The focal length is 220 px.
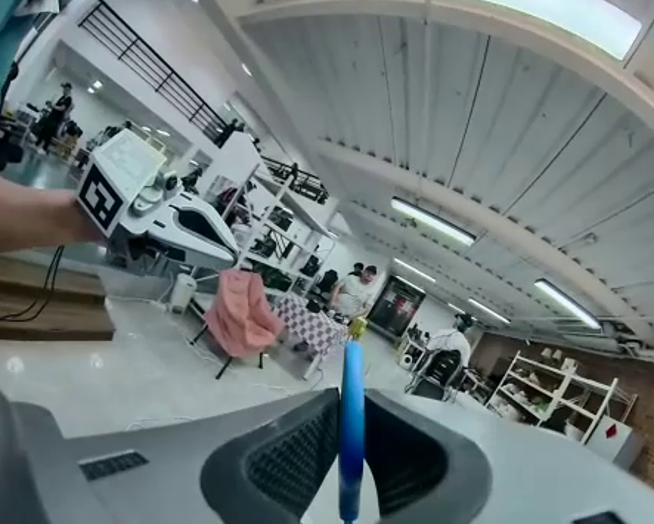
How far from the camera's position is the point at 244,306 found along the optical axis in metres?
2.46

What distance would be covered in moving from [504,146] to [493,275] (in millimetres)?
3372

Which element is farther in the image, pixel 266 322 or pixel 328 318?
pixel 328 318

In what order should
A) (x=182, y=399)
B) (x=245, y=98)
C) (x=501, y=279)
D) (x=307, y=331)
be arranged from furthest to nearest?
(x=245, y=98) → (x=501, y=279) → (x=307, y=331) → (x=182, y=399)

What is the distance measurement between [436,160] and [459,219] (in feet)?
3.46

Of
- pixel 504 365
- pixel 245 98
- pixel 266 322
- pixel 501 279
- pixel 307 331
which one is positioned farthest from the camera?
pixel 245 98

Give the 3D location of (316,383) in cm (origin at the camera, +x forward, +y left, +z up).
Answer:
(282.5, 16.8, -166.6)

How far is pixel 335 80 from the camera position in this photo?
6.635 ft

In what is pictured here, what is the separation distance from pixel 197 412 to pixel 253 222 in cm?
217.9

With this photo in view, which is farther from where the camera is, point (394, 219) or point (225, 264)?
point (394, 219)

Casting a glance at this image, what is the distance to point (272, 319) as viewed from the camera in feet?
8.16

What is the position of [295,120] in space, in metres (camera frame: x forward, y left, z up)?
(2.818, 0.453, 1.946)

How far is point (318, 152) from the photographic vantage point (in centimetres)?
345.0

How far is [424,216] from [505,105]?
5.882ft

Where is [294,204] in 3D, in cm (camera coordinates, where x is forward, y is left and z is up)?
(311.5, 46.2, 81.2)

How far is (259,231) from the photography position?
8.764 ft

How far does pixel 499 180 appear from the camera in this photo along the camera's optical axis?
1.90 meters

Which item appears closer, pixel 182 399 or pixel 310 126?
pixel 182 399

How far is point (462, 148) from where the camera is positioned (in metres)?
1.89

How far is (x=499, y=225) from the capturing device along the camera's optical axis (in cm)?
230.3

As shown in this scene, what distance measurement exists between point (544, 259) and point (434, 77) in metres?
2.43

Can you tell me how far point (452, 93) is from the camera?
1.43 metres

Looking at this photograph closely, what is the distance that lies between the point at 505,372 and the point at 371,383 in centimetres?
409.6
